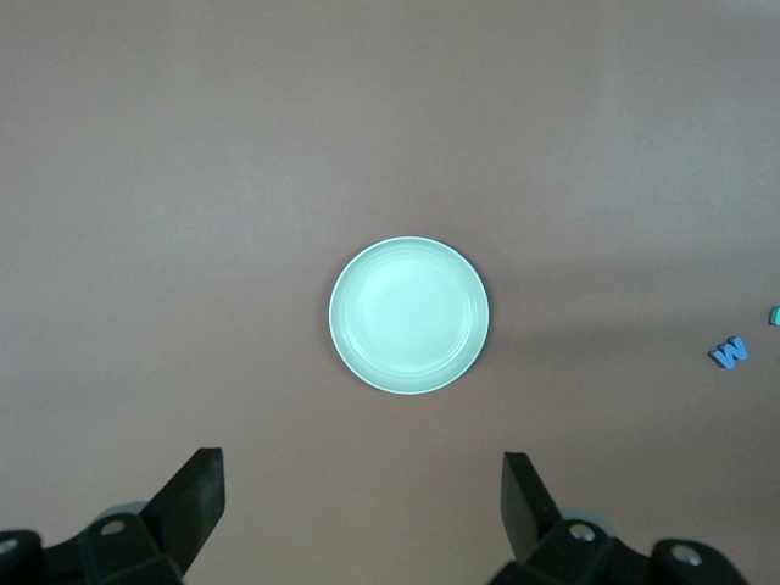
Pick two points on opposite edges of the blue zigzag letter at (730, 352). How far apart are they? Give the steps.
Actual size ≈ 4.1 cm
Edge pixels: (718, 362), (743, 343)
Size in the image = √((743 − 718)² + (362 − 343)²) = 31 px
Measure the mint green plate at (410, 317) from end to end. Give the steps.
Actual size ≈ 19.8 cm
Edge pixels: (329, 315), (488, 315)
Size in the image = 488 − 329 = 159 px
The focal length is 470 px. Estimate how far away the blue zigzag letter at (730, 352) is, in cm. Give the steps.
Depth = focal length × actual size / size in the image = 470 × 4.1 / 31 = 62.2 cm
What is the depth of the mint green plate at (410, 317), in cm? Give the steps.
Depth = focal length × actual size / size in the image = 470 × 19.8 / 159 = 58.5 cm
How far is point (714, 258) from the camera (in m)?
0.603
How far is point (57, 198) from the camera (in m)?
0.605
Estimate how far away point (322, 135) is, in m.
0.592
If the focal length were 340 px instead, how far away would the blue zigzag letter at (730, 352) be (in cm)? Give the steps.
Depth = focal length × actual size / size in the image = 340 × 4.1 / 31 = 45.0 cm
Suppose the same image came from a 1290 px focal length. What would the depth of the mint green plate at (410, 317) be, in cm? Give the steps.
Depth = focal length × actual size / size in the image = 1290 × 19.8 / 159 = 160.6 cm
